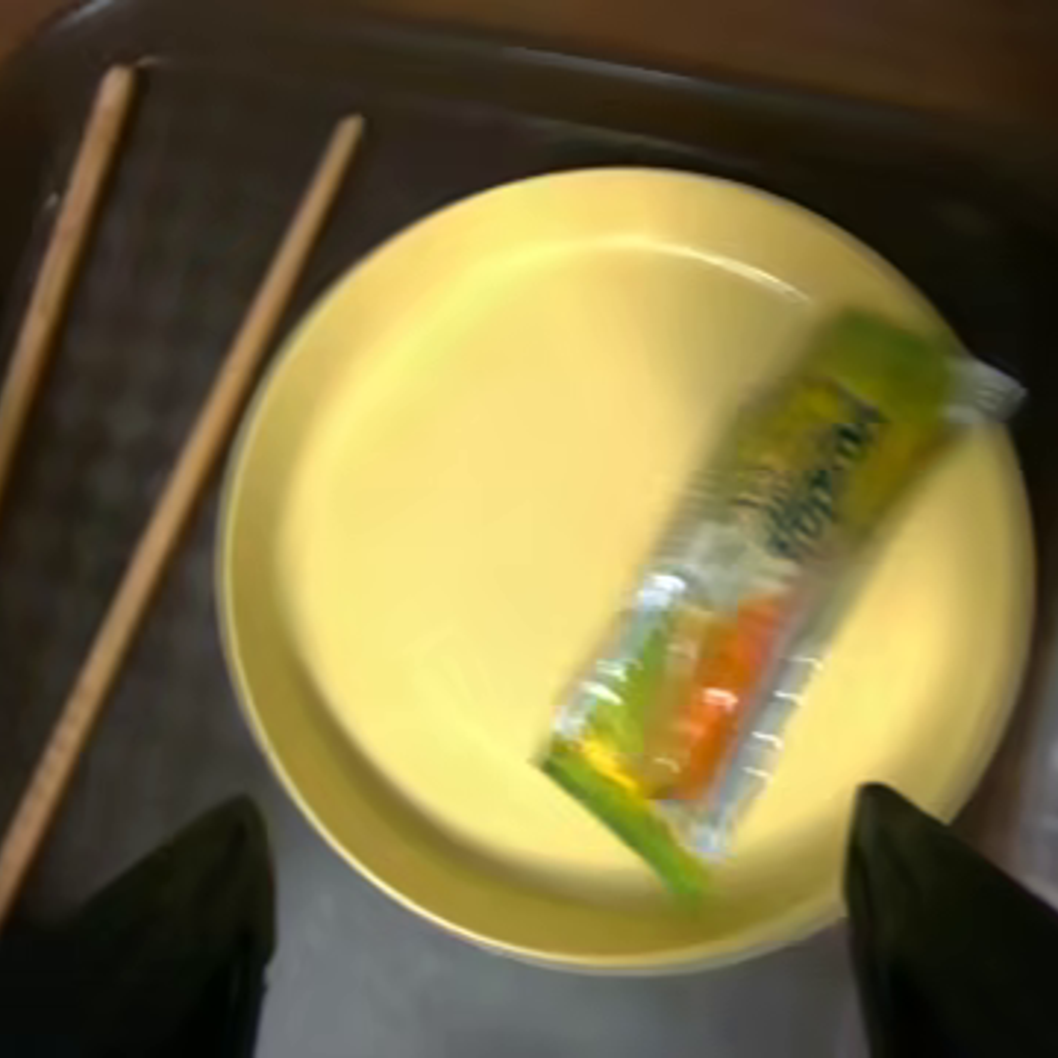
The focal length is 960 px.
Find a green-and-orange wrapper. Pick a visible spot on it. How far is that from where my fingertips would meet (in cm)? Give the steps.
Where the fingertips would meet: at (538, 875), depth ≈ 9.5 cm
Green-and-orange wrapper: at (762, 606), depth ≈ 21.7 cm
Forward = object depth − fingertip depth = 21.7 − 9.5 = 12.2 cm
Right of the fingertips ≈ 5.1 cm
Down from the fingertips ≈ -1.6 cm
Total distance = √(forward² + right² + down²) = √(12.2² + 5.1² + (-1.6)²) = 13.3 cm
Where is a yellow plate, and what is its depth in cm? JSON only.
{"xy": [465, 474], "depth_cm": 24.6}
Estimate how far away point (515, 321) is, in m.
0.25
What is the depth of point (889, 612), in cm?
22.6
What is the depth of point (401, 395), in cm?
24.9
